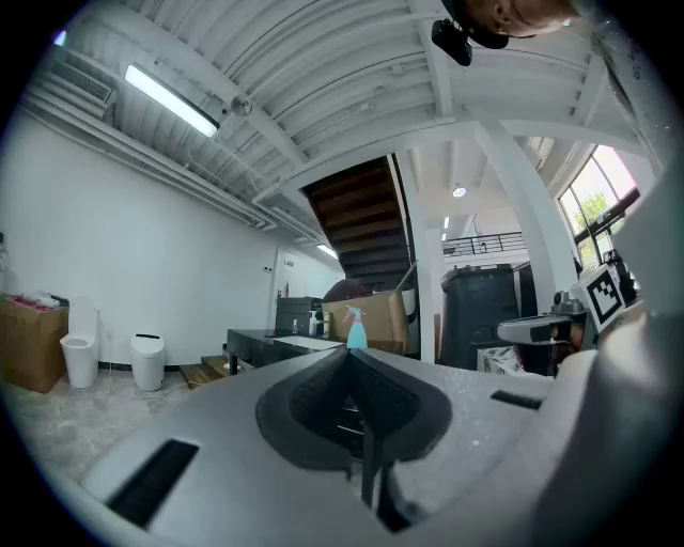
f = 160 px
Need depth of the bottle at pixel <355, 331> from the camera. Report lengths in metres. Digits only.
0.61
How far is point <378, 143> from me, looking through this camera? Report lengths in metres. Digits only.
1.36
In this picture, how far from the camera is point <312, 168>? Report lengths in metres. Digits only.
1.69
Point <352, 282> — depth? Report lengths in metres. Digits only.
1.36
How far does the camera sit from point <398, 268>? Report lengths in metres. Digits only.
2.66
Tell me the distance from the viewpoint to point <296, 260>. Report lengths in metres. Digits only.
3.61
